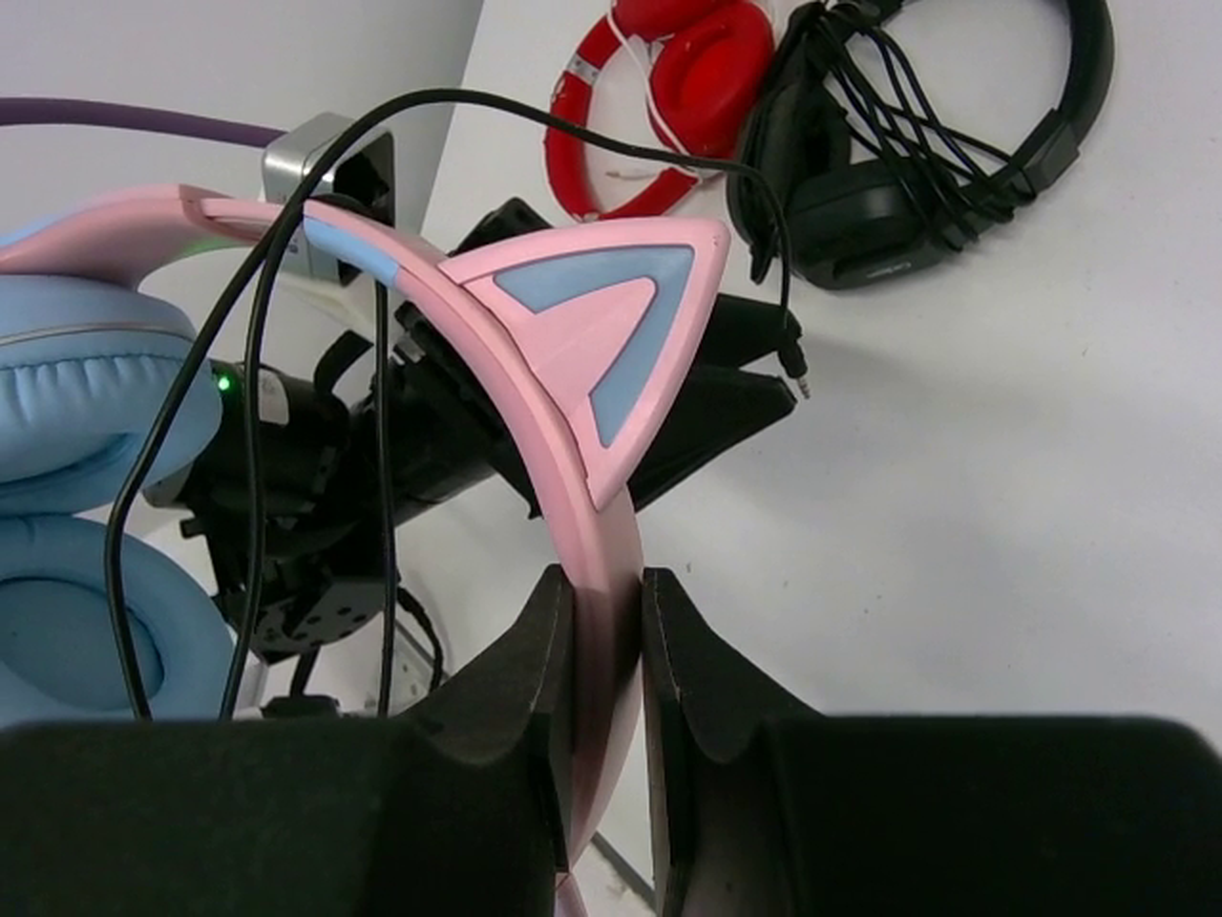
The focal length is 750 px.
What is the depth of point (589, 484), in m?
0.13
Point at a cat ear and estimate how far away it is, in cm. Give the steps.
Location: (604, 304)
Edges: (537, 375), (726, 252)
Size in the image = √((726 - 537)² + (375 - 252)²) = 225 px
True size ≈ 3.8 cm
Distance = focal length · true size / size in the image = 750 · 3.8 / 225 = 12.7 cm
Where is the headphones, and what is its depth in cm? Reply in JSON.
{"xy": [707, 75], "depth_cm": 45.2}
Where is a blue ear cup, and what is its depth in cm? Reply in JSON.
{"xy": [90, 348], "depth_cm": 15.8}
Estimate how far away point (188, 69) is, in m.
0.64
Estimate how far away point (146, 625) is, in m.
0.19
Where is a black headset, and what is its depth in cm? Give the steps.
Location: (884, 218)
Edges: (739, 145), (1077, 145)
Size in the image = 1077 - 739 = 338 px
True size ≈ 15.6 cm
Distance = focal length · true size / size in the image = 750 · 15.6 / 338 = 34.6 cm
